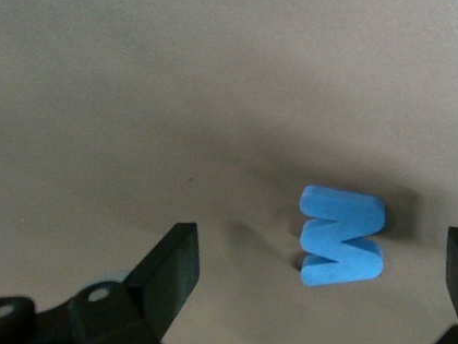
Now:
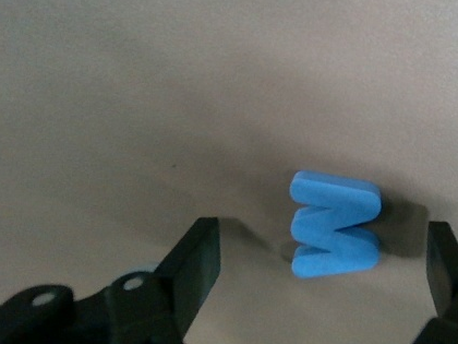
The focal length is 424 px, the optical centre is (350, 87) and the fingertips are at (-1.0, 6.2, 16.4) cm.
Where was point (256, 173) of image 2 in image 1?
[259, 173]
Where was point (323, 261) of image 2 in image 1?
[330, 270]
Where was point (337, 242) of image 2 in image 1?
[344, 253]
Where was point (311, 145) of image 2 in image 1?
[315, 145]
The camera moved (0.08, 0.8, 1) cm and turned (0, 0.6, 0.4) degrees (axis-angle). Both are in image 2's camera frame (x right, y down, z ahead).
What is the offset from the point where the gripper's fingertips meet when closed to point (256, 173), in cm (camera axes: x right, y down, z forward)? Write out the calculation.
In image 1: (259, 173)
Lens distortion: small
Without the rotation = (259, 173) rotated by (0, -0.6, -0.4) degrees = (255, 174)
Shift in x = 255 − 256 = -1 px, too small to triangulate
Estimated depth ≈ 14.9 cm
Right of the camera = (x − centre x) × depth ÷ focal length = (256 − 350) × 14.9 ÷ 424 = -3.3 cm
Down from the camera = (y − centre y) × depth ÷ focal length = (173 − 87) × 14.9 ÷ 424 = 3.0 cm
Offset = (right, down, depth) − fingertips = (-3.3, 3.0, 14.9) − (-1.0, 6.2, 16.4) = (-2.3, -3.2, -1.5) cm
Between the fingers? no
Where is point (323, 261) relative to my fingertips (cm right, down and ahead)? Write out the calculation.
In image 1: (330, 270)
Lens distortion: small
Without the rotation = (330, 270) rotated by (0, -0.6, -0.4) degrees = (327, 270)
Shift in y = 270 − 261 = 9 px, too small to triangulate
Estimated depth ≈ 14.4 cm
Right of the camera = (x − centre x) × depth ÷ focal length = (323 − 350) × 14.4 ÷ 424 = -0.9 cm
Down from the camera = (y − centre y) × depth ÷ focal length = (261 − 87) × 14.4 ÷ 424 = 5.9 cm
Offset = (right, down, depth) − fingertips = (-0.9, 5.9, 14.4) − (-1.0, 6.2, 16.4) = (0.1, -0.3, -2.0) cm
Between the fingers? yes
